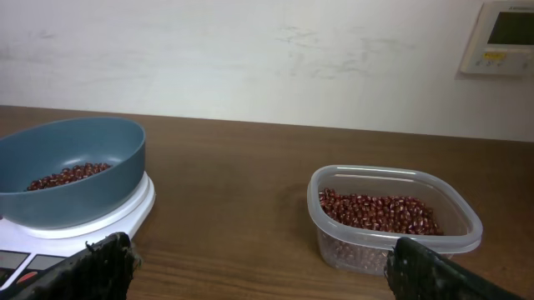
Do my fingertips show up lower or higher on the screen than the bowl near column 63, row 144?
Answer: The fingertips are lower in the frame.
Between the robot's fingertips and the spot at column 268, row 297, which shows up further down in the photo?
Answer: In the photo, the spot at column 268, row 297 appears further down.
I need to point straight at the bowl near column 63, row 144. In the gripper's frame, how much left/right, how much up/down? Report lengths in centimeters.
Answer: It's 27.2 centimeters left and 7.3 centimeters down.
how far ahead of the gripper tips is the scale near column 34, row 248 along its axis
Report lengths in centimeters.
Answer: That'd be 13.4 centimeters.
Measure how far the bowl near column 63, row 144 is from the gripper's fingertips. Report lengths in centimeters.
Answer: Something like 38.2 centimeters.
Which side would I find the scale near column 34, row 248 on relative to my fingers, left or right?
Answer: Looks like left.
